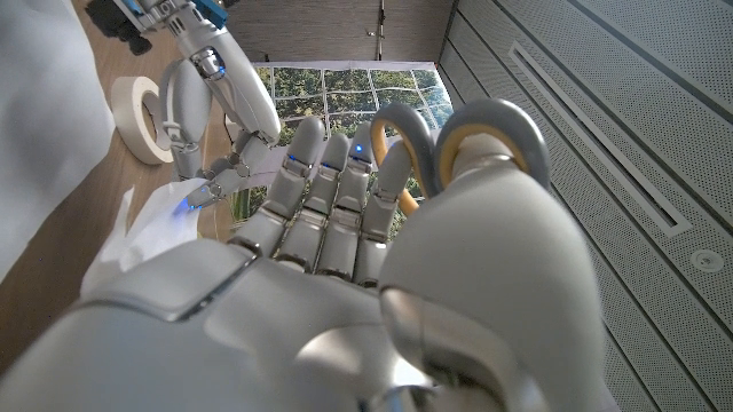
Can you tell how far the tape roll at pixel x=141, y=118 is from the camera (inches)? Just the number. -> 13.7
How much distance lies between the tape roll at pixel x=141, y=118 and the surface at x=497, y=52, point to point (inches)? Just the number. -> 76.4
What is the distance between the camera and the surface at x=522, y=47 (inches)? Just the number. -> 58.4
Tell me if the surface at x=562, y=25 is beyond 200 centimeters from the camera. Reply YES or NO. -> NO
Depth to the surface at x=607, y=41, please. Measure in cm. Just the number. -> 108.9
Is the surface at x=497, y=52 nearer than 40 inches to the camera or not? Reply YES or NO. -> NO
